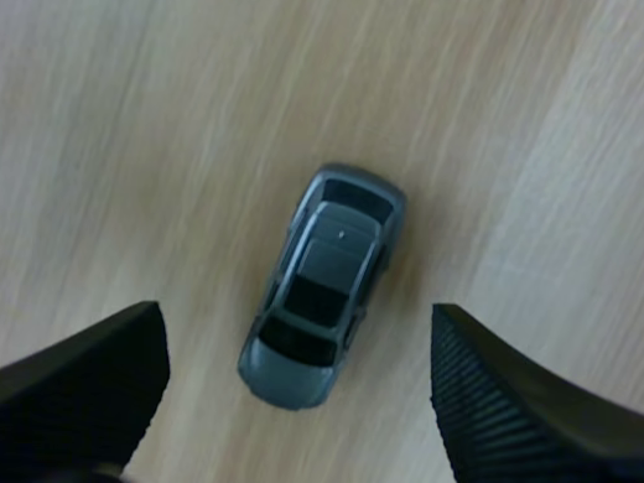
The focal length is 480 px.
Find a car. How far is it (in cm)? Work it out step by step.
Position in the image: (344, 228)
Edge pixels: (272, 404), (369, 172)
Size in pixels = √((369 - 272)² + (404 - 172)²) = 251 px
Actual size ≈ 6.8 cm
Distance from the camera = focal length · actual size / size in pixels = 480 · 6.8 / 251 = 13.0 cm
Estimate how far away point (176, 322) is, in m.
0.142
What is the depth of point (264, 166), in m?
0.134
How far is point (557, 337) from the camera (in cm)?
14.5
